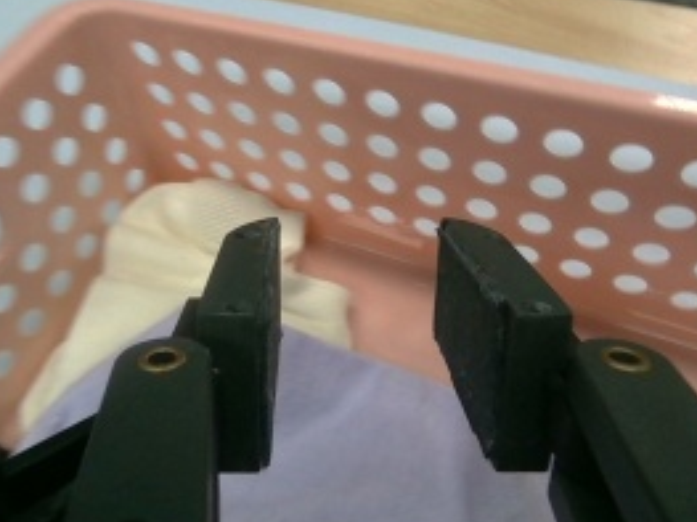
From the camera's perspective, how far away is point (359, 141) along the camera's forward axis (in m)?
0.162

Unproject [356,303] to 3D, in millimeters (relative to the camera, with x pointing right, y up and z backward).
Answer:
(2, -14, -193)

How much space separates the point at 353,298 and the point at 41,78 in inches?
4.55

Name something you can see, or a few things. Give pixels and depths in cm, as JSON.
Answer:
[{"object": "pink basket", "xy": [602, 170], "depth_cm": 13.9}]

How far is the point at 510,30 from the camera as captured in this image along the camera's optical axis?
290 millimetres

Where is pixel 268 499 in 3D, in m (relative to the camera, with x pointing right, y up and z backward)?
(-0.022, -0.064, -0.157)

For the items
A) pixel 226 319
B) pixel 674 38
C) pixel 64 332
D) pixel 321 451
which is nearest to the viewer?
pixel 226 319

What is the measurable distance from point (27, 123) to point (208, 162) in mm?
60

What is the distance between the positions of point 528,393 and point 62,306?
15.8 centimetres

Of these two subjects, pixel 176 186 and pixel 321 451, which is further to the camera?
pixel 176 186

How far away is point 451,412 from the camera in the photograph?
16.5 centimetres

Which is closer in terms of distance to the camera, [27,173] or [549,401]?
[549,401]

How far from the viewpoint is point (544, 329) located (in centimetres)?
7.5

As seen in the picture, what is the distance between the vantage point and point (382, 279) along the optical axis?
19.7cm

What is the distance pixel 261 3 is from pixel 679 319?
0.848ft

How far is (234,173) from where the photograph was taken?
198 mm

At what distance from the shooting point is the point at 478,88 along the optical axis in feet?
0.438

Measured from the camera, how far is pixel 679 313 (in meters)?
0.169
